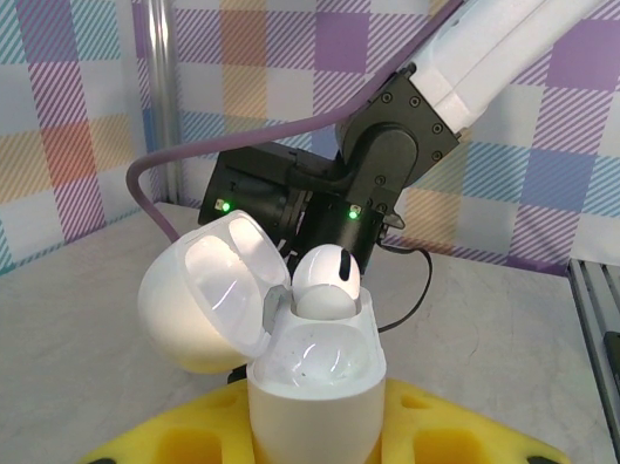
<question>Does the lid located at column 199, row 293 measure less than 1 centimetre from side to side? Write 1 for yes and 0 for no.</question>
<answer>0</answer>
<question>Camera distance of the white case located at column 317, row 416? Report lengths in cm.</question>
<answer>6.0</answer>
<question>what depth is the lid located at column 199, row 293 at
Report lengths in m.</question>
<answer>0.062</answer>
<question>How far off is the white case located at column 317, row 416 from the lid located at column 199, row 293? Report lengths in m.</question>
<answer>0.022</answer>
